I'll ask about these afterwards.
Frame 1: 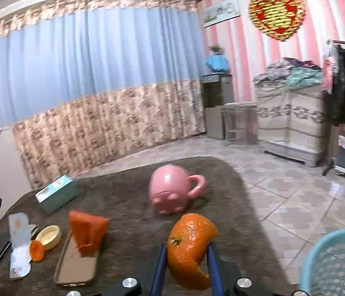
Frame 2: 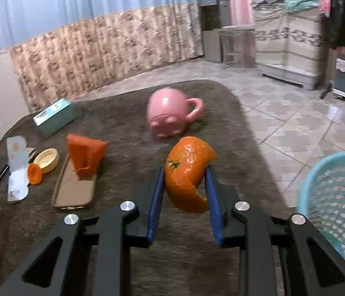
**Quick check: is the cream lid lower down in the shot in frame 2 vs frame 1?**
no

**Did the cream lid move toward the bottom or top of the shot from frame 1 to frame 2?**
top

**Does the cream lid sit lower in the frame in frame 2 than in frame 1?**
no

